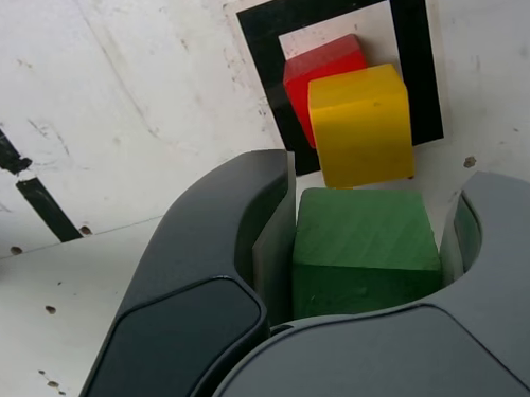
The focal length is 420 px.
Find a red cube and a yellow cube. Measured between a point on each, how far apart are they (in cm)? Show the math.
Red cube: at (338, 57), depth ~ 19.9 cm
Yellow cube: at (359, 110), depth ~ 16.6 cm
Gap across the image ~ 3.3 cm
Depth gap = 19.9 - 16.6 = 3.3 cm
Total distance = sqrt(gap across the image**2 + depth gap**2) = sqrt(3.3**2 + 3.3**2) = 4.7 cm
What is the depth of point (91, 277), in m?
0.338
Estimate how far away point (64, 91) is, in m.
0.249
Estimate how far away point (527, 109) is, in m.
0.242
